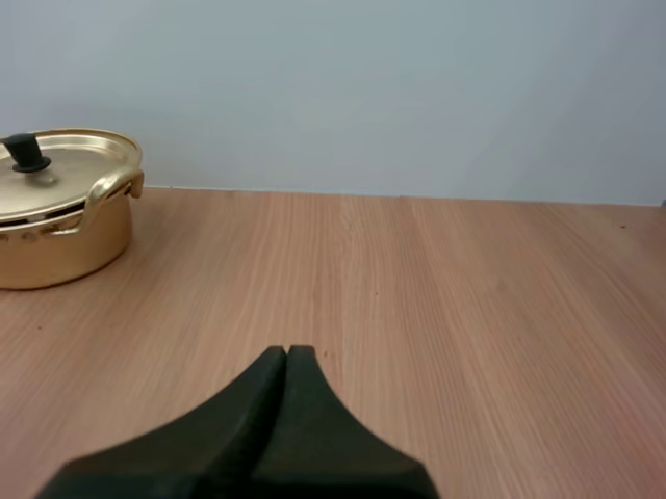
Q: Which one is deeper in the image, the spot at pixel <367, 268> or the pot near <57, 208>? Answer None if you can't see it.
A: The spot at pixel <367, 268> is farther.
